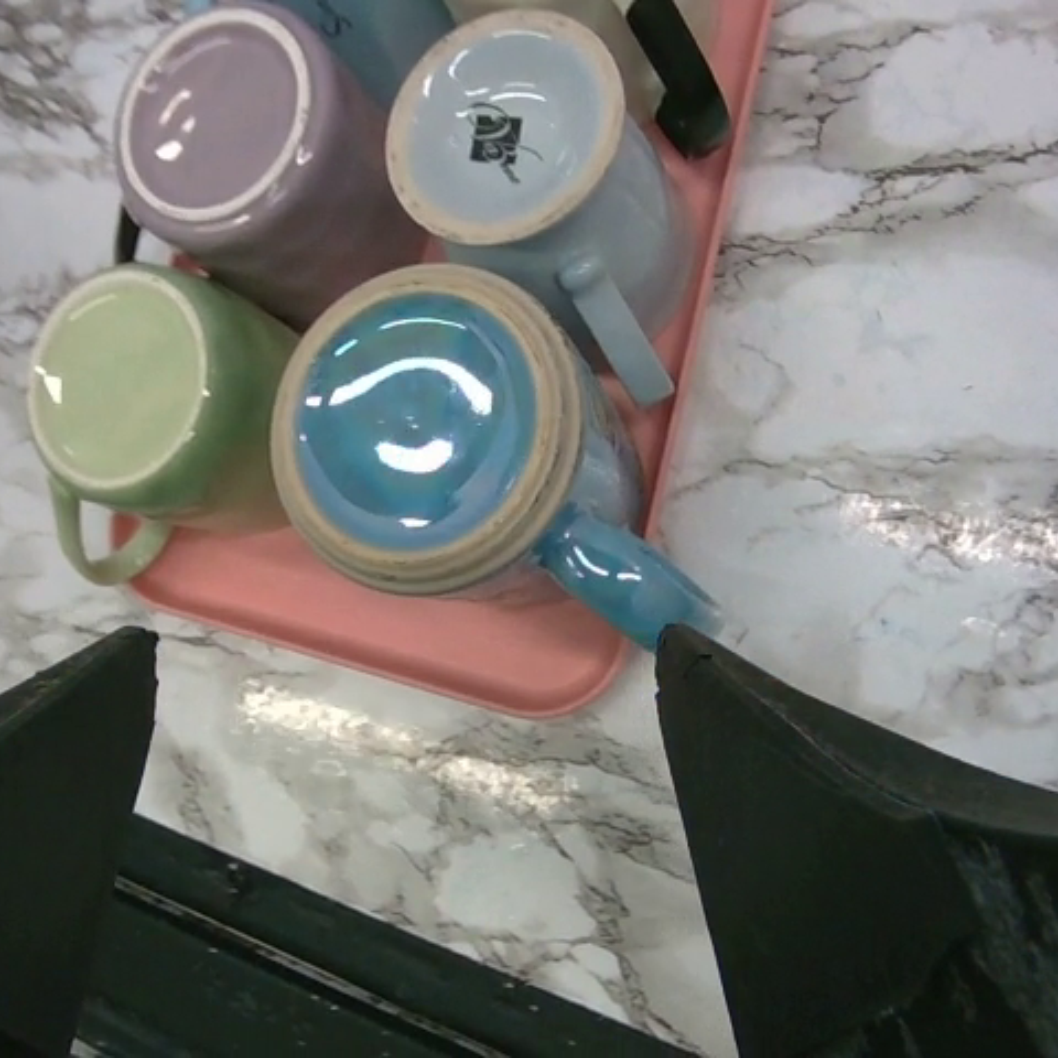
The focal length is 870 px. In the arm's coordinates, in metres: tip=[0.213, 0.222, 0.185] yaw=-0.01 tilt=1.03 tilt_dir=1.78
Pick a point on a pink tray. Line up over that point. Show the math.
Pink tray: at (547, 660)
Going straight down, the gripper lands at: (578, 642)
Gap right in the picture ≈ -0.011 m
Gap up in the picture ≈ -0.006 m
Picture right, in the arm's axes = (cos(yaw), sin(yaw)) = (cos(-0.01), sin(-0.01)) = (1.000, -0.010)
Picture up, in the arm's axes = (-sin(yaw), cos(yaw)) = (0.010, 1.000)
Move = gap right × picture right + gap up × picture up = -0.011 × (1.000, -0.010) + (-0.006) × (0.010, 1.000) = (-0.011, -0.006) m
New position = tip + move = (0.213, 0.222) + (-0.011, -0.006) = (0.202, 0.216) m
Distance to move = √((-0.011)² + (-0.006)²) = 0.013 m
Lined up to begin with (within 0.02 m)? 0.013 < 0.02, so yes
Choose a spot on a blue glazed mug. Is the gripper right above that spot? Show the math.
Blue glazed mug: at (455, 461)
Going straight down, the gripper lands at: (578, 642)
Gap right in the picture ≈ -0.007 m
Gap up in the picture ≈ 0.043 m
Picture right, in the arm's axes = (cos(yaw), sin(yaw)) = (cos(-0.01), sin(-0.01)) = (1.000, -0.010)
Picture up, in the arm's axes = (-sin(yaw), cos(yaw)) = (0.010, 1.000)
Move = gap right × picture right + gap up × picture up = -0.007 × (1.000, -0.010) + 0.043 × (0.010, 1.000) = (-0.007, 0.043) m
New position = tip + move = (0.213, 0.222) + (-0.007, 0.043) = (0.206, 0.265) m
Distance to move = √((-0.007)² + 0.043²) = 0.044 m
Lined up (within 0.02 m)? 0.044 ≥ 0.02, so no
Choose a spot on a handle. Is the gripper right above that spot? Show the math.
Handle: at (587, 281)
Going straight down, the gripper lands at: (578, 642)
Gap right in the picture ≈ 0.019 m
Gap up in the picture ≈ 0.102 m
Picture right, in the arm's axes = (cos(yaw), sin(yaw)) = (cos(-0.01), sin(-0.01)) = (1.000, -0.010)
Picture up, in the arm's axes = (-sin(yaw), cos(yaw)) = (0.010, 1.000)
Move = gap right × picture right + gap up × picture up = 0.019 × (1.000, -0.010) + 0.102 × (0.010, 1.000) = (0.020, 0.102) m
New position = tip + move = (0.213, 0.222) + (0.020, 0.102) = (0.233, 0.324) m
Distance to move = √(0.020² + 0.102²) = 0.104 m
Lined up (within 0.02 m)? 0.104 ≥ 0.02, so no
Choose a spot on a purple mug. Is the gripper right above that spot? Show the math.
Purple mug: at (247, 137)
Going straight down, the gripper lands at: (578, 642)
Gap right in the picture ≈ -0.083 m
Gap up in the picture ≈ 0.157 m
Picture right, in the arm's axes = (cos(yaw), sin(yaw)) = (cos(-0.01), sin(-0.01)) = (1.000, -0.010)
Picture up, in the arm's axes = (-sin(yaw), cos(yaw)) = (0.010, 1.000)
Move = gap right × picture right + gap up × picture up = -0.083 × (1.000, -0.010) + 0.157 × (0.010, 1.000) = (-0.081, 0.158) m
New position = tip + move = (0.213, 0.222) + (-0.081, 0.158) = (0.132, 0.380) m
Distance to move = √((-0.081)² + 0.158²) = 0.178 m
Lined up (within 0.02 m)? 0.178 ≥ 0.02, so no
